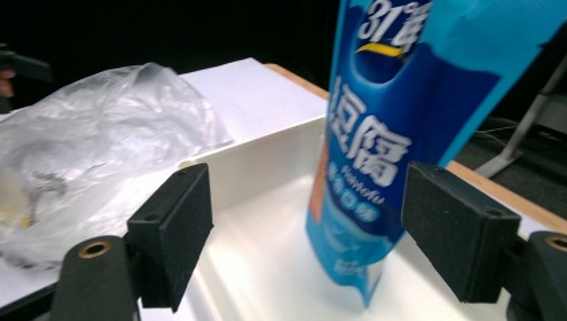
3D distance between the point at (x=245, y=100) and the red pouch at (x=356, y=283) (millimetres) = can't see any red pouch
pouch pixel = (x=407, y=141)
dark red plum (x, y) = not in this picture
